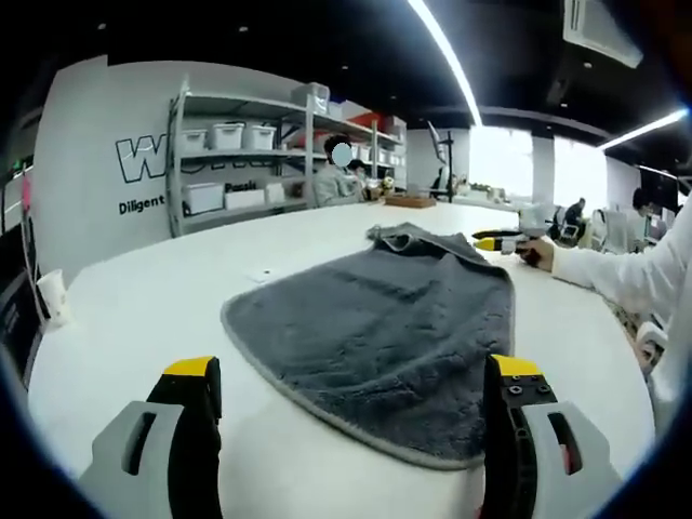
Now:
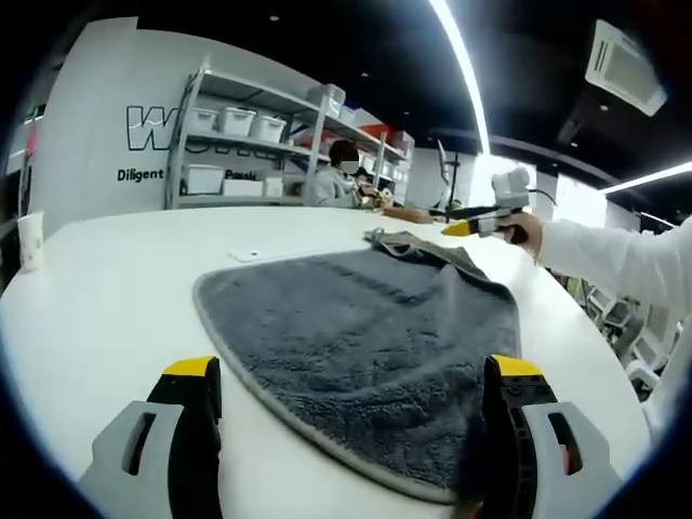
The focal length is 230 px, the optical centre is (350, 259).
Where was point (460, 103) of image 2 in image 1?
[444, 80]
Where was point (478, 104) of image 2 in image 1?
[462, 78]
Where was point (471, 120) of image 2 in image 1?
[459, 95]
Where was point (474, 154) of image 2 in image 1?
[467, 127]
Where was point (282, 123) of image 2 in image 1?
[272, 130]
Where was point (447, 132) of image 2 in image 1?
[436, 110]
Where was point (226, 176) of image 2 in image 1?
[226, 190]
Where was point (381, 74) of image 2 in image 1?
[361, 64]
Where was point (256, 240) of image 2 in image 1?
[267, 257]
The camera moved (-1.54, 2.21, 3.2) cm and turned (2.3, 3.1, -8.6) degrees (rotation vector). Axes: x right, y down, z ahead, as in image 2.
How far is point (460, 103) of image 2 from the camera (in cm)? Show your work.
Match in image 1: (444, 80)
Lens distortion: too large to triangulate
Estimated depth ≈ 298.6 cm
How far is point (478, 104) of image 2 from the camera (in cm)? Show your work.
Match in image 1: (462, 78)
Lens distortion: too large to triangulate
Estimated depth ≈ 240.2 cm
